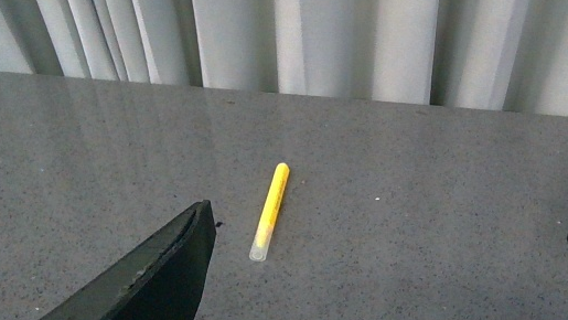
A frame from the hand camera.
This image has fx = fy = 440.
Operator: For alignment with the yellow marker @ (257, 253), is a left correction of the hand required? Answer yes or no.
Robot: Yes
Operator: Up or down, and how much, to bring the fingers in line with the yellow marker in the wrist camera picture? Answer in millimetres. Use signs: + is up.
Robot: -231
Operator: What's the camera depth reading for the yellow marker? Answer in millimetres.
Robot: 401
